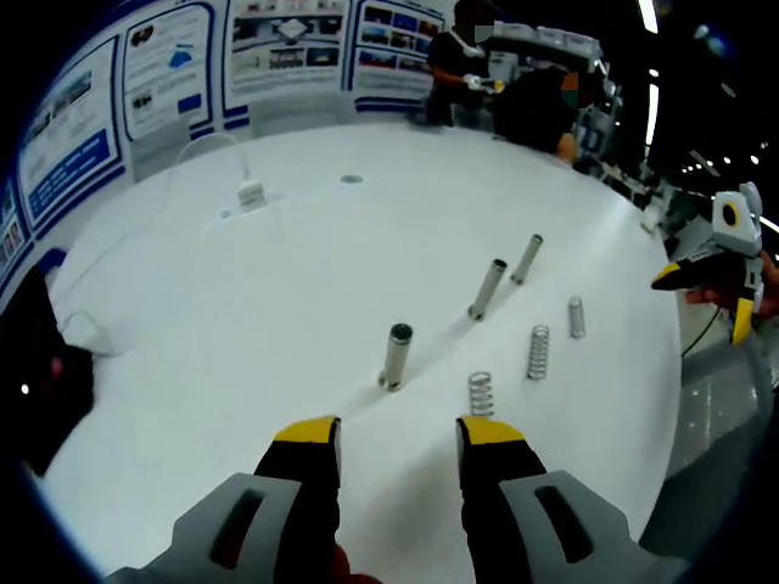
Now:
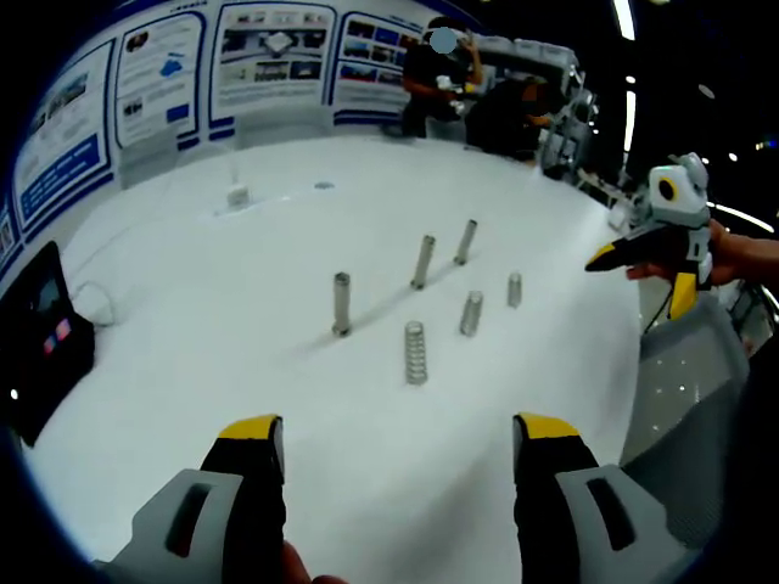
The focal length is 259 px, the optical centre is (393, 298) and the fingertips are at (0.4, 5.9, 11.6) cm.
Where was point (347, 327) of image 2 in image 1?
[398, 380]
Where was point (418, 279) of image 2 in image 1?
[477, 308]
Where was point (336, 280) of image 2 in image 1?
[392, 336]
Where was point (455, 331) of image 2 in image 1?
[522, 375]
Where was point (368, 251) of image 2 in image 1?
[412, 267]
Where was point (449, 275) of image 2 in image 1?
[509, 300]
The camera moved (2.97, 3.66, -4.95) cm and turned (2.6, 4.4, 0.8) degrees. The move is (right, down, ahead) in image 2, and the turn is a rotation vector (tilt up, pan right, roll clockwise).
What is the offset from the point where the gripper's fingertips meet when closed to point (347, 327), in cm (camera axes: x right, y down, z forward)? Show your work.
In image 1: (398, 380)
Lens distortion: small
With the camera's turn undone = (398, 380) rotated by (-2.6, -4.4, -0.8) degrees = (379, 393)
Shift in y = 393 - 327 = 66 px
Pixels from centre = 393 - 298 = 95 px
Depth = (focal length * move down - pixels from centre * move ahead) / shift = (259 * 3.66 - 95 * (-4.95)) / 66 = (947.94 - (-470.25)) / 66 = 1418.19 / 66 = 21.5 cm
Right of the camera = (x - centre x) * depth / focal length = (347 - 393) * 21.5 / 259 = -3.8 cm
Down from the camera = (y - centre y) * depth / focal length = (327 - 298) * 21.5 / 259 = 2.4 cm
Offset = (right, down, depth) - fingertips = (-3.8, 2.4, 21.5) - (0.4, 5.9, 11.6) = (-4.2, -3.5, 9.9) cm
If I closed now, would that point be between the fingertips? no
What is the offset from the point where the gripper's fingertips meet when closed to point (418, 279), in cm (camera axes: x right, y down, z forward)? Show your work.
In image 1: (477, 308)
Lens distortion: small
With the camera's turn undone = (477, 308) rotated by (-2.6, -4.4, -0.8) degrees = (456, 318)
Shift in y = 318 - 279 = 39 px
Pixels from centre = 318 - 298 = 20 px
Depth = (focal length * move down - pixels from centre * move ahead) / shift = (259 * 3.66 - 20 * (-4.95)) / 39 = (947.94 - (-99)) / 39 = 1046.94 / 39 = 26.8 cm
Right of the camera = (x - centre x) * depth / focal length = (418 - 393) * 26.8 / 259 = 2.6 cm
Down from the camera = (y - centre y) * depth / focal length = (279 - 298) * 26.8 / 259 = -2.0 cm
Offset = (right, down, depth) - fingertips = (2.6, -2.0, 26.8) - (0.4, 5.9, 11.6) = (2.2, -7.9, 15.2) cm
If I closed now, would that point be between the fingertips? no
